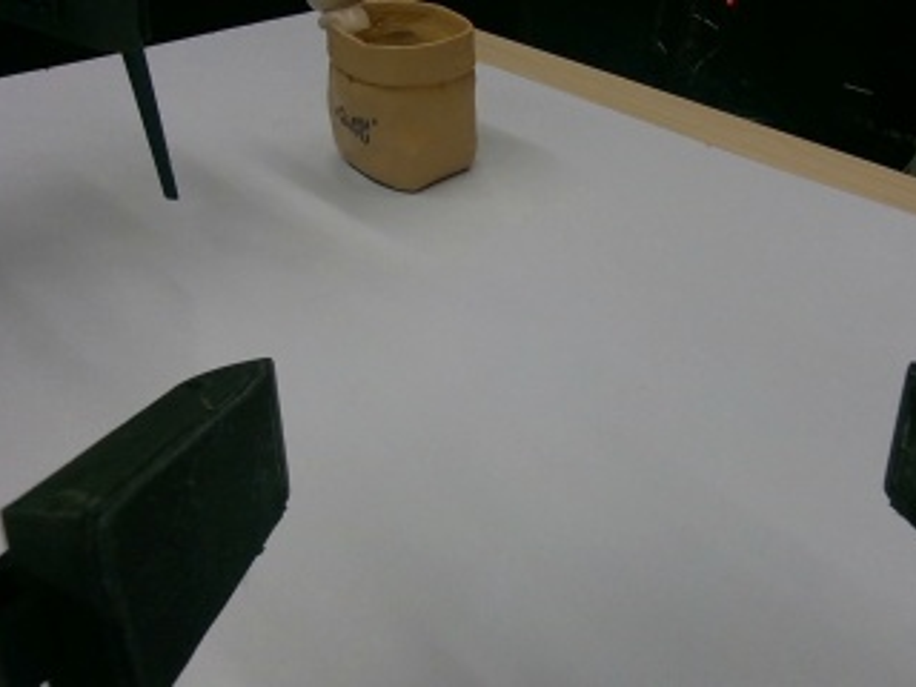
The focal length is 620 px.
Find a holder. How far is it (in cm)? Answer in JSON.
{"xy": [402, 98], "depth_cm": 30.1}
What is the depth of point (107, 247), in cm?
29.3
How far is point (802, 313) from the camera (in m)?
0.27
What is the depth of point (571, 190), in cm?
34.3
